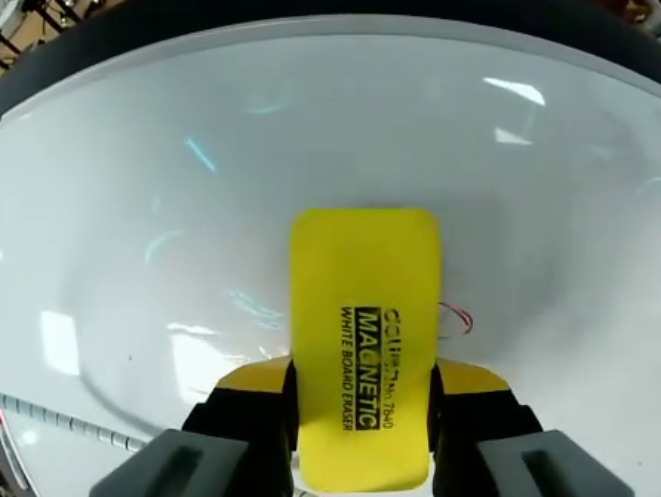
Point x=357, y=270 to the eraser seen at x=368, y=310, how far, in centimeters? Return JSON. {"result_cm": 1.2}
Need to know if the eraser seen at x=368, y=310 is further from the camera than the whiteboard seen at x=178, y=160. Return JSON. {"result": false}
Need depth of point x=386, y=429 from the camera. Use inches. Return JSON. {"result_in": 3.4}
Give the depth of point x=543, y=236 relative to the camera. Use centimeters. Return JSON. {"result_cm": 12.0}
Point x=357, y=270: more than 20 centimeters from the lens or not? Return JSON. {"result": false}
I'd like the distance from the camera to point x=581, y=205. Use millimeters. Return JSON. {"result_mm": 119}
